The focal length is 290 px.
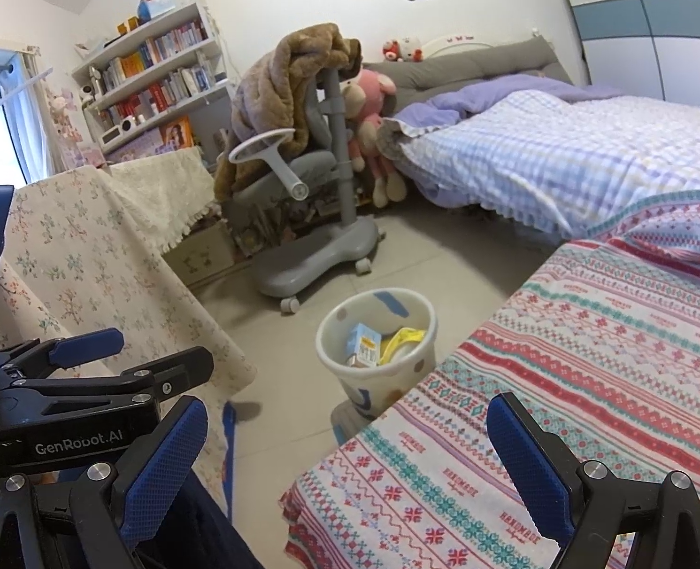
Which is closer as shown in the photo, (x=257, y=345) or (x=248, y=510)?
(x=248, y=510)

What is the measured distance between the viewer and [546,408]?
0.272 meters

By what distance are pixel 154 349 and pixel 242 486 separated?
1.289 feet

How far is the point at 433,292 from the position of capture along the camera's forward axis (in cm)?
112.5

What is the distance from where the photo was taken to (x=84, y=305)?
0.401 m

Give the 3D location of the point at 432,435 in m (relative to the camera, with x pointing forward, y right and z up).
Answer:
(0.299, 0.086, -0.154)

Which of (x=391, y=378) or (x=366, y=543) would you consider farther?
(x=391, y=378)

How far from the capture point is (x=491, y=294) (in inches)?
40.07

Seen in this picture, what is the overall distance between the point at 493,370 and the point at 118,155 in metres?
1.945

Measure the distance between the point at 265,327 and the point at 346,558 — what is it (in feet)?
3.596

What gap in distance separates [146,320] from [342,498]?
531mm

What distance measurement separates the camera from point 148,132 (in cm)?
136.5

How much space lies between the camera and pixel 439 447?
28.2 cm

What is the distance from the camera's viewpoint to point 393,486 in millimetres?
257

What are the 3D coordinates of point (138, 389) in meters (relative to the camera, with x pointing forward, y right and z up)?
(0.093, -0.076, -0.037)

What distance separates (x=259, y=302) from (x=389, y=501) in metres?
1.302

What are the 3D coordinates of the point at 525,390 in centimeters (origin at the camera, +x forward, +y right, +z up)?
(30.3, 19.3, -11.5)

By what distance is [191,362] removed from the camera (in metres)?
0.124

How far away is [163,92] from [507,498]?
6.617 feet

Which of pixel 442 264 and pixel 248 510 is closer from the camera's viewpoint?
pixel 248 510

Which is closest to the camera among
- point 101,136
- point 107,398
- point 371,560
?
point 107,398

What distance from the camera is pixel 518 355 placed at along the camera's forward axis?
350 millimetres

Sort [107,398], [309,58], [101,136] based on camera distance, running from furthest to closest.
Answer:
1. [101,136]
2. [309,58]
3. [107,398]
